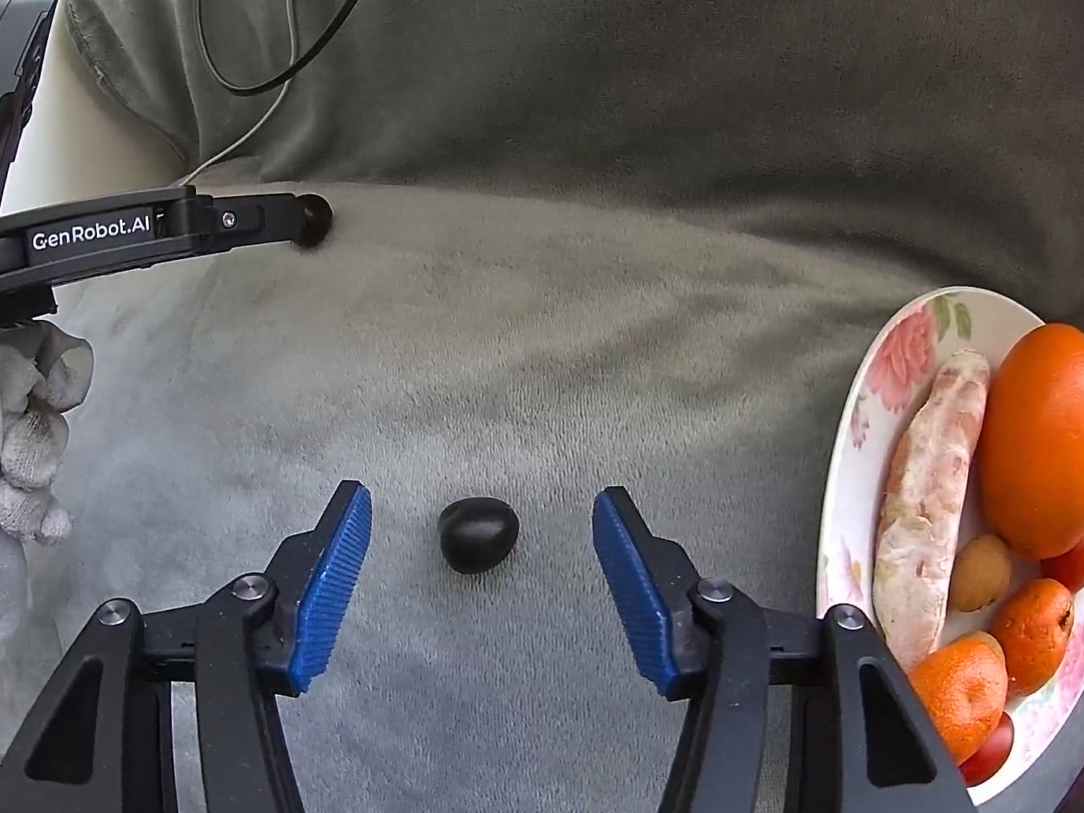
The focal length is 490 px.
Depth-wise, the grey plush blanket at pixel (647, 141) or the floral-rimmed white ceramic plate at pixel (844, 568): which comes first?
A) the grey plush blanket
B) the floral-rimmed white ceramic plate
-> B
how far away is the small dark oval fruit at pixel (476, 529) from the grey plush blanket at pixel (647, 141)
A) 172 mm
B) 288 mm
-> A
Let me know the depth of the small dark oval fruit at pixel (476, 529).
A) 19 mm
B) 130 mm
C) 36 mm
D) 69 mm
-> B
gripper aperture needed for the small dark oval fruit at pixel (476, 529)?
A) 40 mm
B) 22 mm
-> B
